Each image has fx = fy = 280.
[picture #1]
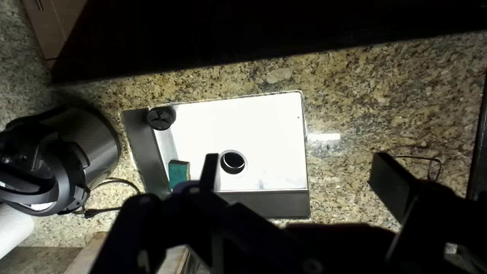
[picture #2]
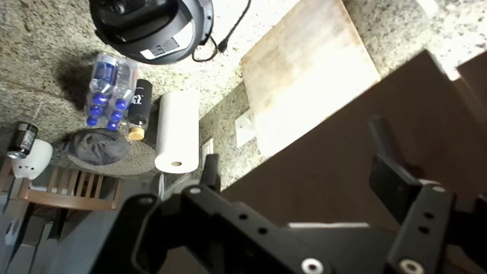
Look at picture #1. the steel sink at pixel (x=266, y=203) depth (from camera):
37.5 inches.
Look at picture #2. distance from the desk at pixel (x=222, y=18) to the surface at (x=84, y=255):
94.9 inches.
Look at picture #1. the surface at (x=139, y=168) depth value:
35.2 inches.
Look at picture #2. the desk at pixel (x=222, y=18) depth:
33.3 inches.
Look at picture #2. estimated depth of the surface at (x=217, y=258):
3.9 inches.
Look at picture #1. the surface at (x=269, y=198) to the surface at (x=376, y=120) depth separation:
10.9 inches.
